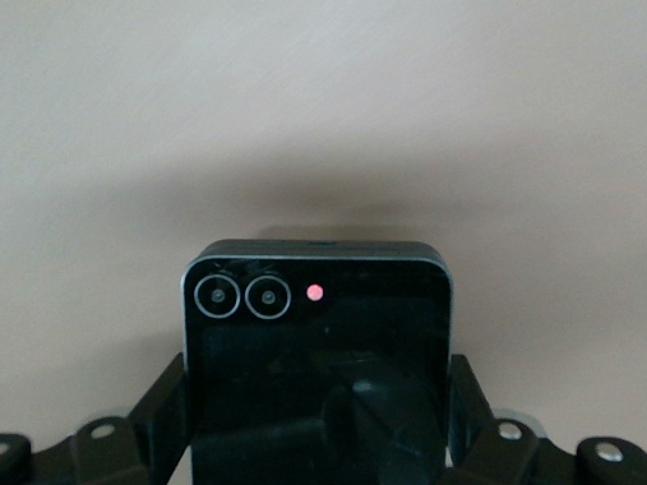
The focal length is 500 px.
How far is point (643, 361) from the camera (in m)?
0.20
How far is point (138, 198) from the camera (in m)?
0.17
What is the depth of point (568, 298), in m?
0.19
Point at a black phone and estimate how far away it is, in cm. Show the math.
Pixel: (318, 340)
Edge pixels: (186, 363), (448, 363)
Size in the image = 448 − 186 = 262 px
Physical size ≈ 7.0 cm
Depth = focal length × physical size / size in the image = 500 × 7.0 / 262 = 13.4 cm
